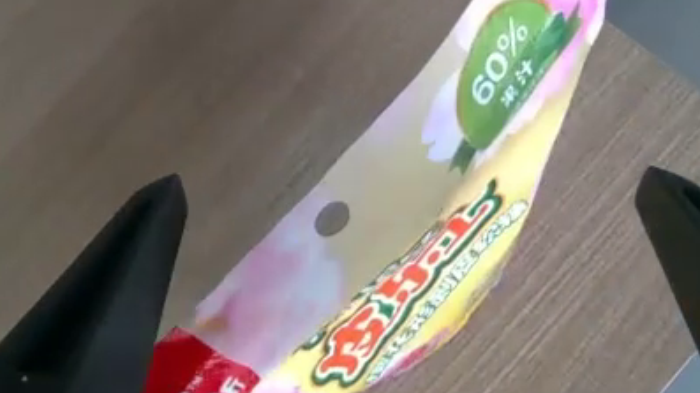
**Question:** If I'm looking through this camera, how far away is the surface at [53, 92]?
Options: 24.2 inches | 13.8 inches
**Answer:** 13.8 inches

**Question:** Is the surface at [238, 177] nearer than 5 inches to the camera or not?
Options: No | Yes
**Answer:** No

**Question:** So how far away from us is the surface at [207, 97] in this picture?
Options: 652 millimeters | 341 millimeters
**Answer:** 341 millimeters

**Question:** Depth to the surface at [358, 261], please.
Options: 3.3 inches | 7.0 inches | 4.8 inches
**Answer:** 4.8 inches

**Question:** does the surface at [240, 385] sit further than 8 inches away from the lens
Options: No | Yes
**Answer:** No

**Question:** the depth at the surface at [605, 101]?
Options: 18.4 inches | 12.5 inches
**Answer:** 12.5 inches

